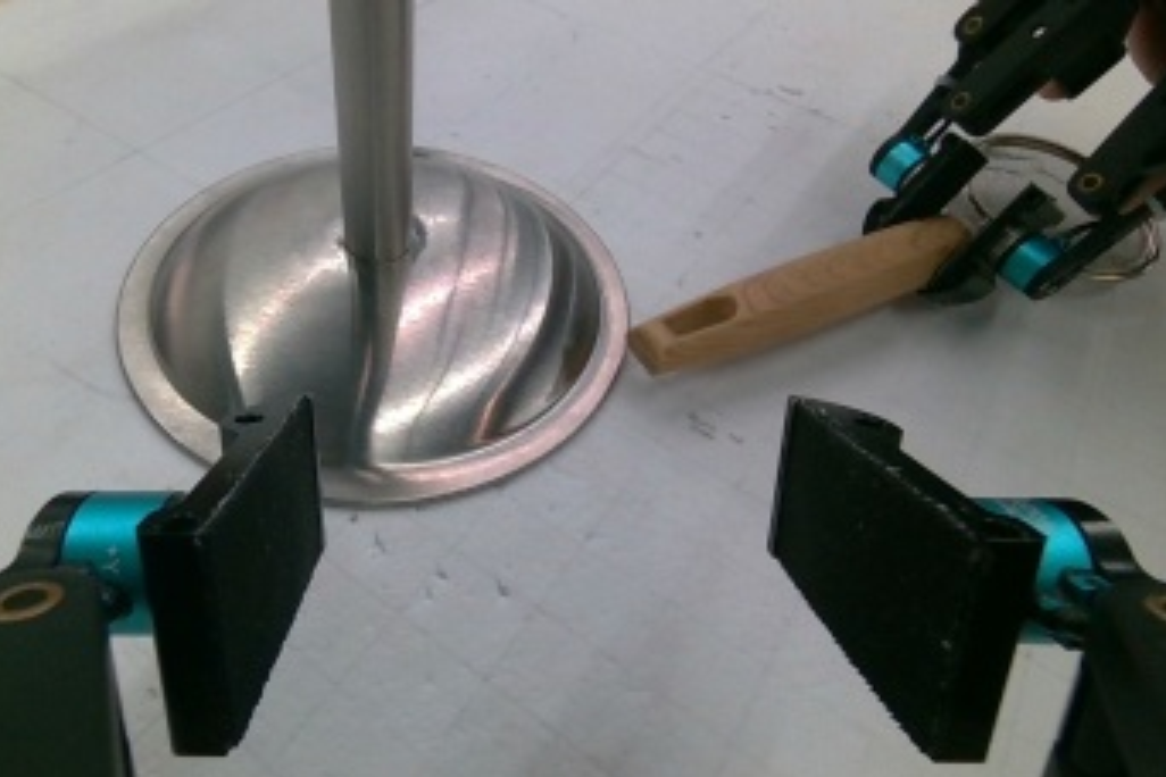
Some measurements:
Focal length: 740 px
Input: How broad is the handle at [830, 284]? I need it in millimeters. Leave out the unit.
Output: 20
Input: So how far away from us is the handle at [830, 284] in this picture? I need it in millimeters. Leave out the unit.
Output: 214
